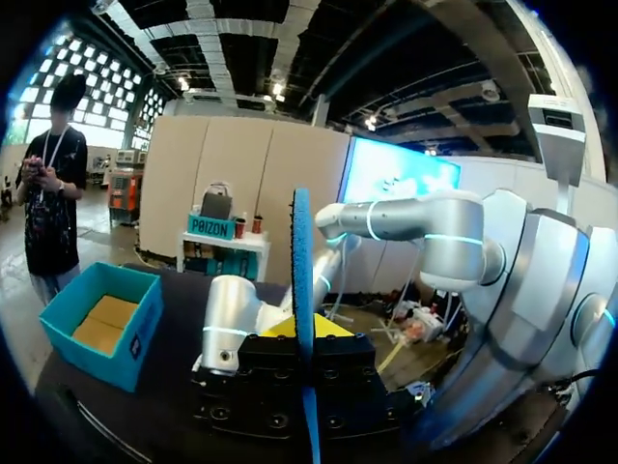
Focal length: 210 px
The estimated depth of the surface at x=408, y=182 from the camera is 1.62 m.
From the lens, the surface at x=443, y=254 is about 0.29 m away.
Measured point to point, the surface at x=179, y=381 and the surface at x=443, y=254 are 0.64 m apart.
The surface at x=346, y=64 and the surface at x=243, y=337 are 6.33 m apart.
